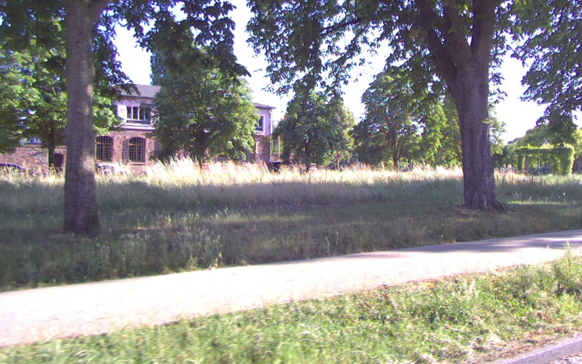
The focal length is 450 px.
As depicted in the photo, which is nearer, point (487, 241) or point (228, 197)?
point (487, 241)

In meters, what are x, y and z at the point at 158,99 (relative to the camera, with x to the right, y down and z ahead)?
(-9.28, -5.58, 31.18)

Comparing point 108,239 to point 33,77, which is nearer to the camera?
point 108,239

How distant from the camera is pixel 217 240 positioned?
7292mm

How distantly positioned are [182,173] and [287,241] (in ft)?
48.6

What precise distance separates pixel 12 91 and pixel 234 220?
2180 centimetres

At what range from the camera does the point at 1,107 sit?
86.5ft

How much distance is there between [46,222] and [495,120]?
151 feet

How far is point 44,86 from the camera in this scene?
93.5ft

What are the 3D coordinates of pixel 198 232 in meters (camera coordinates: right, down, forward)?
(-1.37, 0.71, 6.71)

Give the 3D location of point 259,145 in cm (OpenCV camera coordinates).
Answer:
(-364, -394, 5083)

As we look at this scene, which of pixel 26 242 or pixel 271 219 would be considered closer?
pixel 26 242

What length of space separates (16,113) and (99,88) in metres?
17.8

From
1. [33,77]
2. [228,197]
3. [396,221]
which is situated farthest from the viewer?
[33,77]

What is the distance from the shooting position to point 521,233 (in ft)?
30.9

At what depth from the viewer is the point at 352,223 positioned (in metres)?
9.10

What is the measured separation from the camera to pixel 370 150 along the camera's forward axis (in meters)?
43.1

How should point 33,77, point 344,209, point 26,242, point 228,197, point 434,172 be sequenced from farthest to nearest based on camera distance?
point 33,77, point 434,172, point 228,197, point 344,209, point 26,242

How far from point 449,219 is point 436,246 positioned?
6.71ft

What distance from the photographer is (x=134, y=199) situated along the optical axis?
11414 millimetres

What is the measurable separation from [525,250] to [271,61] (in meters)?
6.35

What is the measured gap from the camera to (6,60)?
2565 cm

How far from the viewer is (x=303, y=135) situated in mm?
36187
